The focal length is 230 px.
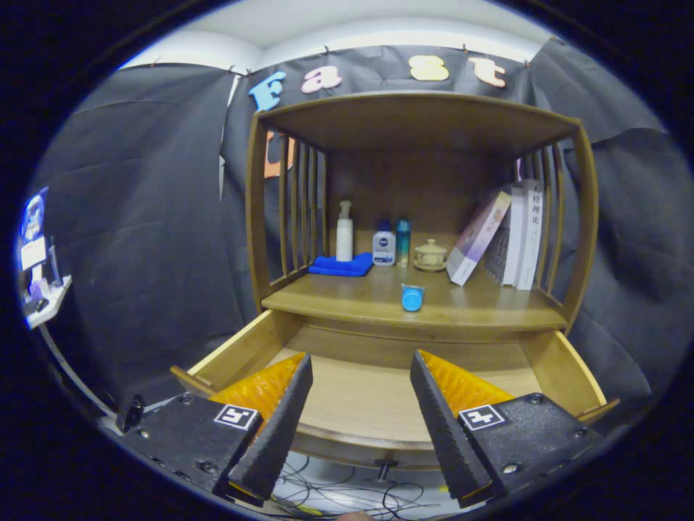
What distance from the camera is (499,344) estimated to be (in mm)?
381

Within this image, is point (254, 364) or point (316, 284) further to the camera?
point (316, 284)

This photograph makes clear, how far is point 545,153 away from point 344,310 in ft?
1.78

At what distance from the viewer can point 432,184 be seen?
57.3 cm

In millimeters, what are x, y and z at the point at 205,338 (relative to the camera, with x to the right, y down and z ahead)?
(-785, 477, 1030)

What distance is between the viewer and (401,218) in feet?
2.05

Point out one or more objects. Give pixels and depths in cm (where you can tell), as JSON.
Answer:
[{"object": "slim teal bottle", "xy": [403, 242], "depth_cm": 61.1}, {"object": "floor", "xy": [345, 492]}, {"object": "saucer", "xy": [431, 268], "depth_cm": 55.1}, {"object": "folded blue cloth", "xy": [340, 265], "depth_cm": 55.3}, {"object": "white pump bottle", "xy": [345, 231], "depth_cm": 62.8}, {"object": "small blue bottle", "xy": [412, 297], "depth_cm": 34.5}]

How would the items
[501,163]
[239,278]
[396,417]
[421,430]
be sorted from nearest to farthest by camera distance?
[421,430] < [396,417] < [501,163] < [239,278]

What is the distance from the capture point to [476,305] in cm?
34.8

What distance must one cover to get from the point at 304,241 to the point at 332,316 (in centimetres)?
26.9

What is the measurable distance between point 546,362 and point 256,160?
639mm

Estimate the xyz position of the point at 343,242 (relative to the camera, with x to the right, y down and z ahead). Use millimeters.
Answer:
(-11, -55, 632)

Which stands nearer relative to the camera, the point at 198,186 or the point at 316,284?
the point at 316,284

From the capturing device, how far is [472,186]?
539mm

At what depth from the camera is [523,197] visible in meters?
0.37

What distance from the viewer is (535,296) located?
1.149ft

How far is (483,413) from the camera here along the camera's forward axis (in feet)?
0.19

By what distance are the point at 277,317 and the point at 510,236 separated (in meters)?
0.51
